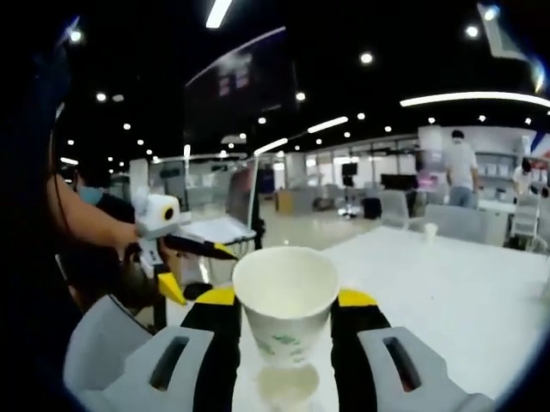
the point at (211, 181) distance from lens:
6.44m
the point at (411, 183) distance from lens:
4.14m
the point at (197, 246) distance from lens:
0.32m
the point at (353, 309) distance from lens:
0.08m
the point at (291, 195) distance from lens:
5.58m
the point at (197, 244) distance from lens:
0.32m
